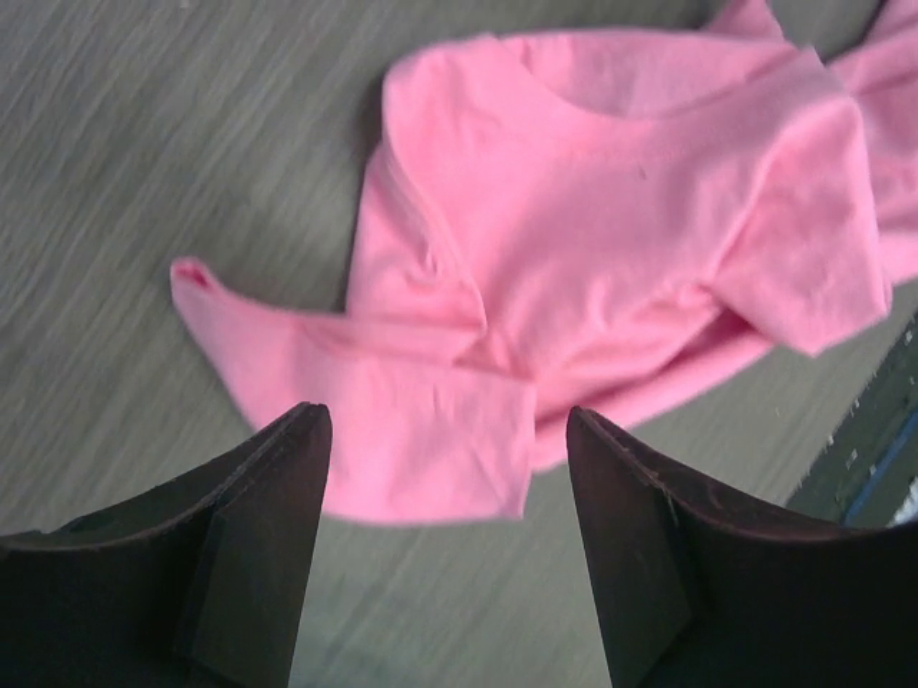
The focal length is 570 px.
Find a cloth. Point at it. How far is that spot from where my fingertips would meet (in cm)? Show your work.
Where the fingertips would meet: at (447, 416), depth ≈ 14.9 cm
Cloth: at (610, 214), depth ≈ 25.1 cm
Forward = object depth − fingertip depth = 25.1 − 14.9 = 10.2 cm
Right of the fingertips ≈ 7.0 cm
Down from the fingertips ≈ -7.8 cm
Straight-line distance = √(forward² + right² + down²) = √(10.2² + 7.0² + (-7.8)²) = 14.6 cm
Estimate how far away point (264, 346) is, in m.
0.238
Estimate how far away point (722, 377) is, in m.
0.304
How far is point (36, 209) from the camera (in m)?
0.202
